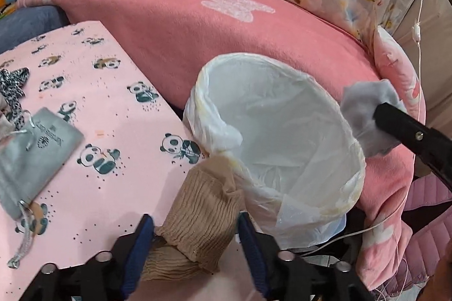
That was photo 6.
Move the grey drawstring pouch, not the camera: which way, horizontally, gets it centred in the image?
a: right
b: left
a
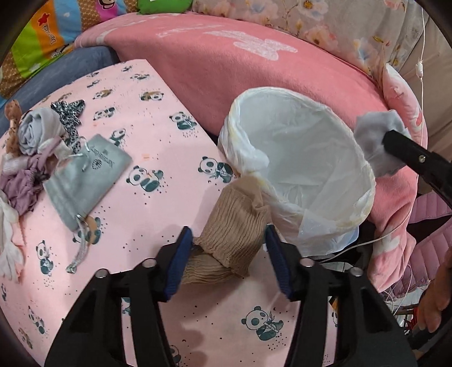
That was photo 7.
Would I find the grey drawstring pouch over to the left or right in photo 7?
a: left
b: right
a
